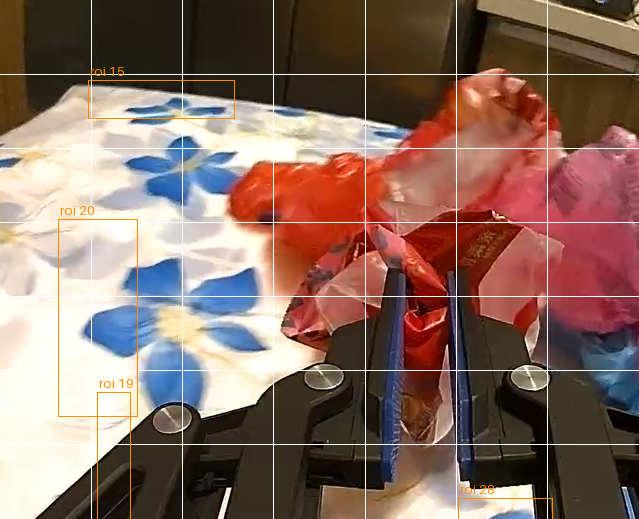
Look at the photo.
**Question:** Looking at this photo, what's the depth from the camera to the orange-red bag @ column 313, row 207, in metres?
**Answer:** 0.259 m

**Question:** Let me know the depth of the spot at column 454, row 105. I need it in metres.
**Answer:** 0.246 m

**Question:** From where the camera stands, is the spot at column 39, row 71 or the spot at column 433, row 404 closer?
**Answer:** The spot at column 433, row 404

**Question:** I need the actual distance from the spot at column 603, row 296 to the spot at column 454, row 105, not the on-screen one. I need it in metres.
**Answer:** 0.128 m

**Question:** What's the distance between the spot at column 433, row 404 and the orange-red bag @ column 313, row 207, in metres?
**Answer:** 0.148 m

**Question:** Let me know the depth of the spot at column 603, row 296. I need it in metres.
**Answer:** 0.191 m

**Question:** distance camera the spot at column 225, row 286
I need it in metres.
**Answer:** 0.259 m

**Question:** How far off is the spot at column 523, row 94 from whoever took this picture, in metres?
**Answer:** 0.216 m

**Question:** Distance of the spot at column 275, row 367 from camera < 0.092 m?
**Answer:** No

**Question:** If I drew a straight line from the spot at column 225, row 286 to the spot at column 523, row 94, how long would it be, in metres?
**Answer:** 0.182 m

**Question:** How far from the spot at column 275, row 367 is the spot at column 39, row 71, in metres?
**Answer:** 1.059 m

